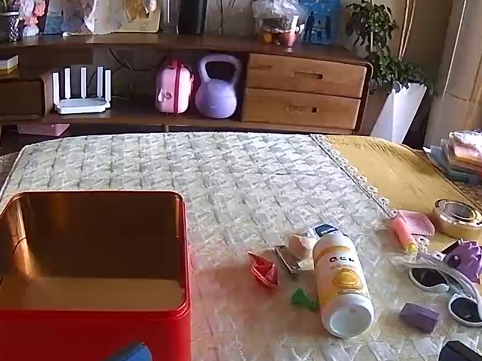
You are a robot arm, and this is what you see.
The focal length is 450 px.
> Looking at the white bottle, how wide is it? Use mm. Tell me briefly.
42 mm, roughly.
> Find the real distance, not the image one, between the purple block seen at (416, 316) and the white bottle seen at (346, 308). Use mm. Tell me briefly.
Best guess: 84 mm.
